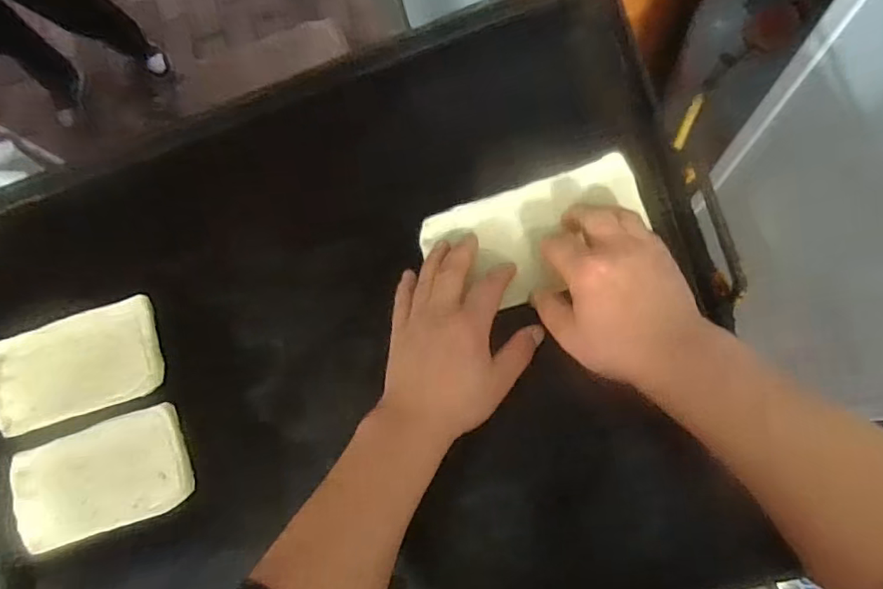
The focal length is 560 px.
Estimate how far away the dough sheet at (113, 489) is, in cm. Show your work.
Opposite edges: (12, 509), (188, 451)
Actual size ≈ 16.5 cm
Size in pixels = √((188 - 12)² + (509 - 451)²) = 185 px
Depth = focal length × actual size / size in pixels = 560 × 16.5 / 185 = 49.9 cm
